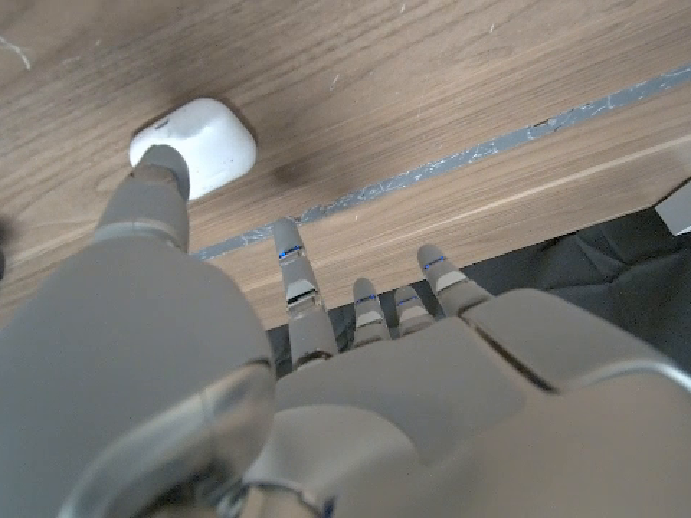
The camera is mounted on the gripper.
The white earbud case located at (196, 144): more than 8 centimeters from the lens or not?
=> yes
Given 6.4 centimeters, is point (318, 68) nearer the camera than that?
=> no
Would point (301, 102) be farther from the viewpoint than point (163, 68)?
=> yes
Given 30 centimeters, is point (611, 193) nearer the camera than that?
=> no
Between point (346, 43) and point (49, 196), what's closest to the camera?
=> point (346, 43)
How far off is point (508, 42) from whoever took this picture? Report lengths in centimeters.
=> 17.4 centimeters
